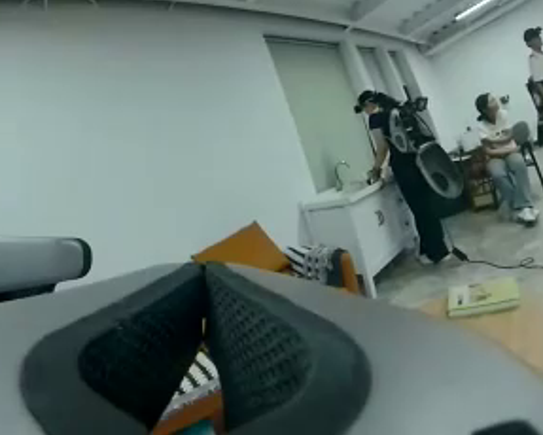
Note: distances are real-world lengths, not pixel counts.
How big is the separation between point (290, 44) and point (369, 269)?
264.8 cm

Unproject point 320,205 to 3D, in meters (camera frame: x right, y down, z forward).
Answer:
(0.407, -0.095, 2.458)

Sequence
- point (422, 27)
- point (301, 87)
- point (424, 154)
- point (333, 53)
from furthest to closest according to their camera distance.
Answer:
point (422, 27) > point (333, 53) > point (301, 87) > point (424, 154)

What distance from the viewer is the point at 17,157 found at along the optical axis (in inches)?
48.80

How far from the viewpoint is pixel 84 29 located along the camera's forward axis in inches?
56.42

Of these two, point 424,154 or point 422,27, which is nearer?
point 424,154

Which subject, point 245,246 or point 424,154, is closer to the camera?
point 245,246

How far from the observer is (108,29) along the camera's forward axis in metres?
1.553

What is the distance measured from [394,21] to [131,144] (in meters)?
5.037

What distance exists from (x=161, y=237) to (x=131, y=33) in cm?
156.5

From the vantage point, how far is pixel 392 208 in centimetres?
266.5

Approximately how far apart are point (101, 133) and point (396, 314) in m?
1.927

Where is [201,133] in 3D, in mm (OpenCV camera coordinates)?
(-518, -619, 2039)

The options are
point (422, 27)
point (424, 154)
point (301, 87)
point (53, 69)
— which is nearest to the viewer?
point (53, 69)

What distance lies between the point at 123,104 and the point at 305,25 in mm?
2622

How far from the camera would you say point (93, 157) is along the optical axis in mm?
1537

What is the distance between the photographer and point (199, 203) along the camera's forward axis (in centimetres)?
200.6

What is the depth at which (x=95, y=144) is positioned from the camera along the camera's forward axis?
154.2 cm

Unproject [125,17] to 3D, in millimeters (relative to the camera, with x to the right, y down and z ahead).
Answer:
(-1105, -1508, 1635)

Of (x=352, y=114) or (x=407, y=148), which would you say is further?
(x=352, y=114)

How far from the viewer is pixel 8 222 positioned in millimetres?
1224

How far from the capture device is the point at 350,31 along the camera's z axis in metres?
3.733

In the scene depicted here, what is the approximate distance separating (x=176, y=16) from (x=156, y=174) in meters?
1.449
